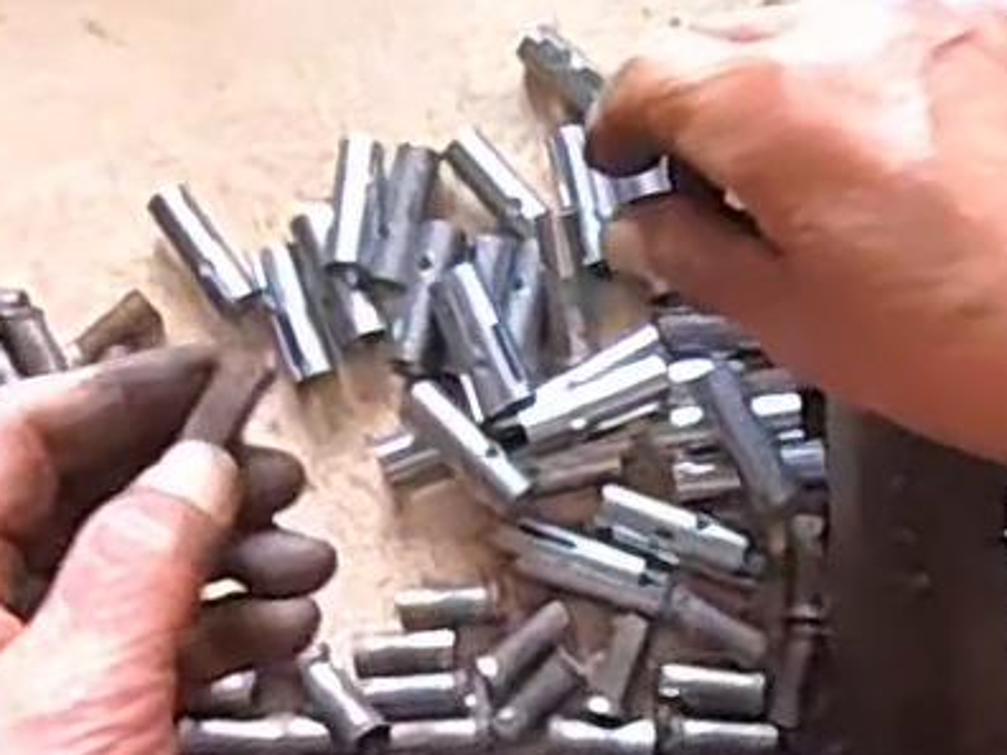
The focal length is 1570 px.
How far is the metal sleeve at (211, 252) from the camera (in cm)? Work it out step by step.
Opposite edges: (155, 192), (253, 312)
Actual size ~ 4.0 cm
Size in pixels = sqrt((253 - 155)**2 + (312 - 192)**2) = 155 px
Depth = focal length * actual size / size in pixels = 1570 * 4.0 / 155 = 40.5 cm
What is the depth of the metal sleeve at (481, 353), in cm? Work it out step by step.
Opposite edges: (440, 272), (510, 412)
Actual size ~ 3.8 cm
Size in pixels = sqrt((510 - 440)**2 + (412 - 272)**2) = 157 px
Depth = focal length * actual size / size in pixels = 1570 * 3.8 / 157 = 38.0 cm
